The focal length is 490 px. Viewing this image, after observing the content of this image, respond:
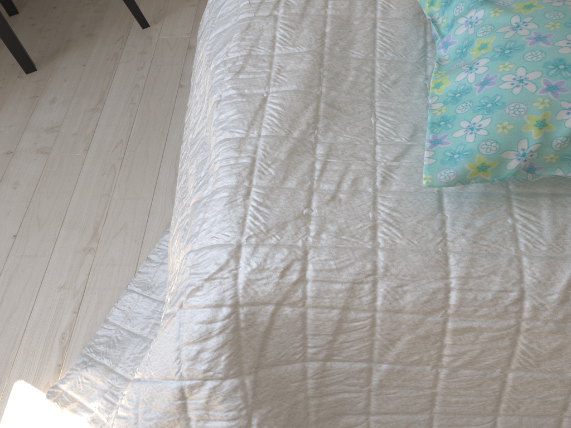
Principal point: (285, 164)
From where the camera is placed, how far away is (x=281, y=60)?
77 cm

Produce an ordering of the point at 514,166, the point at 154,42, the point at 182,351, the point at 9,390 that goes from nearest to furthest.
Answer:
the point at 514,166 → the point at 182,351 → the point at 9,390 → the point at 154,42

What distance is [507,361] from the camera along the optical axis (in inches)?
23.0

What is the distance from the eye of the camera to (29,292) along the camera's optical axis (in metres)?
1.15

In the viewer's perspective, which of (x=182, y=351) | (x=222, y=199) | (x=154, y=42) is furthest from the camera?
(x=154, y=42)

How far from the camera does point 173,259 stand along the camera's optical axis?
82 centimetres

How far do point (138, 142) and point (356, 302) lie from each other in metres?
0.99

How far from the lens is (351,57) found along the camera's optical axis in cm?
77

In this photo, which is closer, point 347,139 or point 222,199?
point 222,199

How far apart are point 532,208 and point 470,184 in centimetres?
8

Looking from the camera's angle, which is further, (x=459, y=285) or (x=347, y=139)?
(x=347, y=139)

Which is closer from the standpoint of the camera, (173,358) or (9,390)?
(173,358)

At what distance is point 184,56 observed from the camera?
160 centimetres

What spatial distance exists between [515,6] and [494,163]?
22 cm

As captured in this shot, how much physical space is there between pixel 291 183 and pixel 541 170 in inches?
11.8

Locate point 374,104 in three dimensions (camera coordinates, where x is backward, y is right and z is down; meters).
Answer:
(-0.73, 0.13, -0.09)

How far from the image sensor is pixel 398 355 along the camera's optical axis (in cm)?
59

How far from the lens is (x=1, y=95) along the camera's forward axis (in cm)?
158

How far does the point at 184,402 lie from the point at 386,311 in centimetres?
27

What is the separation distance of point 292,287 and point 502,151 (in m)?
0.28

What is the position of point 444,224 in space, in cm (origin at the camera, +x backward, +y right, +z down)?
(-59, 19, 7)

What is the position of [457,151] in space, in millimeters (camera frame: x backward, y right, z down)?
(-568, 199, -15)

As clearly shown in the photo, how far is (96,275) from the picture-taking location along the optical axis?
1.16 meters
